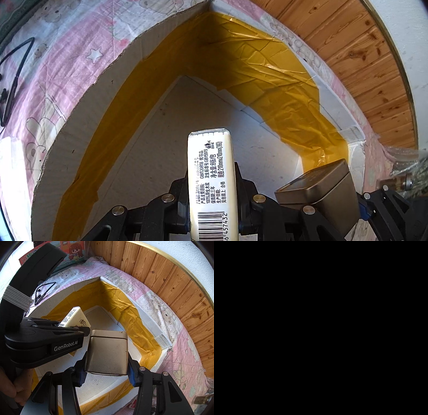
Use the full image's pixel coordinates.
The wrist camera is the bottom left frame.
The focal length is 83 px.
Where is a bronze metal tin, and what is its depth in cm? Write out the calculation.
Position in the image: (107, 354)
Endpoints: (87, 351), (128, 354)
Size in pixels = √((128 - 87)² + (354 - 351)²) = 41 px
Actual size ≈ 4.4 cm
Depth = focal length × actual size / size in pixels = 83 × 4.4 / 41 = 8.9 cm
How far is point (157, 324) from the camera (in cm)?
12.7
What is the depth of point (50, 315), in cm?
16.5
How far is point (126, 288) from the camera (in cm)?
32.9
